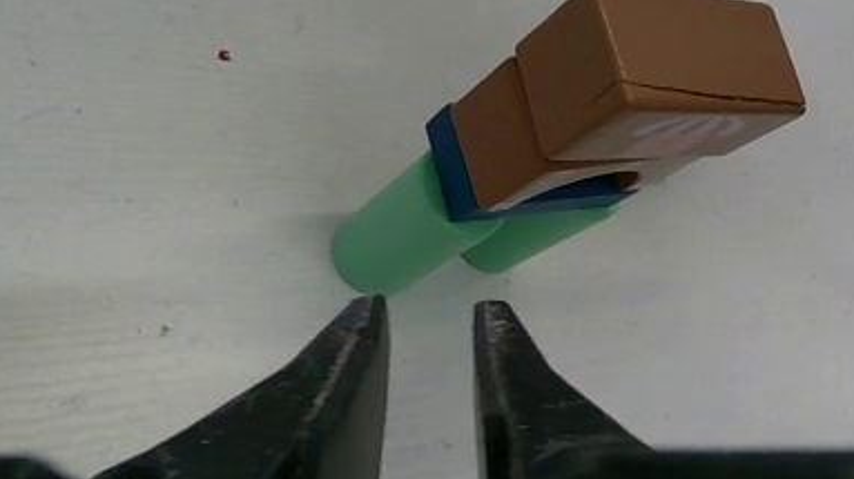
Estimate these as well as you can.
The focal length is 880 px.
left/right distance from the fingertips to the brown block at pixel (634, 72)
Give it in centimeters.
That's 4.1 centimeters right.

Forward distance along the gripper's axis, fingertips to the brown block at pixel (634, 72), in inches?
The brown block at pixel (634, 72) is 2.2 inches ahead.

